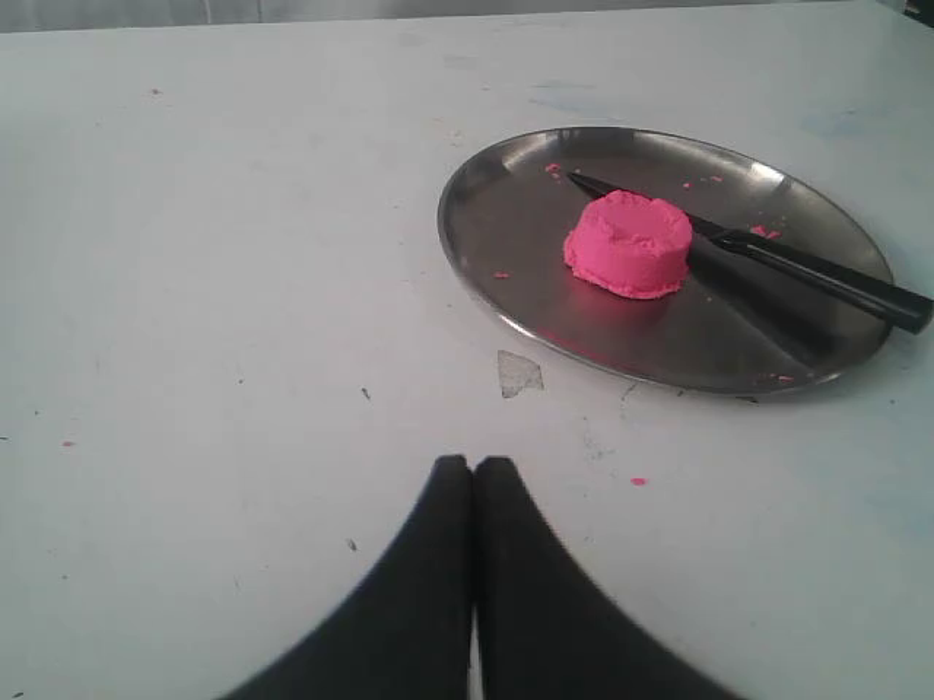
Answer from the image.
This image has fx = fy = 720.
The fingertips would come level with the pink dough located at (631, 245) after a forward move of 25.3 cm.
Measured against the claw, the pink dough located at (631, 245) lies right.
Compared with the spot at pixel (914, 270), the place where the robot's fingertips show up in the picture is lower.
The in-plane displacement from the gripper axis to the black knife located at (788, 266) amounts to 17.1 cm right and 3.8 cm down.
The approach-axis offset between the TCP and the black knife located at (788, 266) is 27.0 cm.
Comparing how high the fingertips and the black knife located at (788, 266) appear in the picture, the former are lower.
